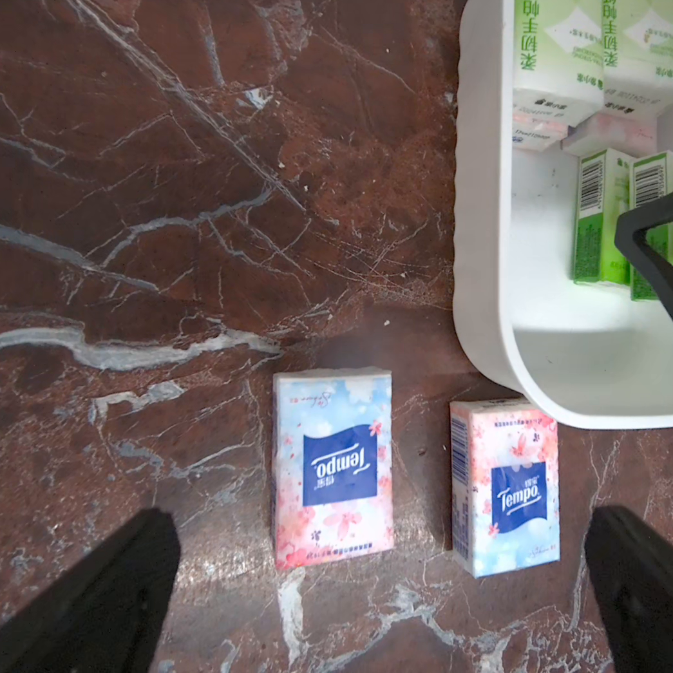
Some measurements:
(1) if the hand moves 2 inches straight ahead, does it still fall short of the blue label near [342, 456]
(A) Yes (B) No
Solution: (A) Yes
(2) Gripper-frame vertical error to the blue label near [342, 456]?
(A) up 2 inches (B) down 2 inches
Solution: (B) down 2 inches
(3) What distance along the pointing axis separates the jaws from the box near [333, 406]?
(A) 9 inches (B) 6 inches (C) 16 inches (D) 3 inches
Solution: (D) 3 inches
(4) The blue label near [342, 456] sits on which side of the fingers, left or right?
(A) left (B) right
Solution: (A) left
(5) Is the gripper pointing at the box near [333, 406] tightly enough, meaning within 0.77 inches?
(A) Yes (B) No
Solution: (B) No
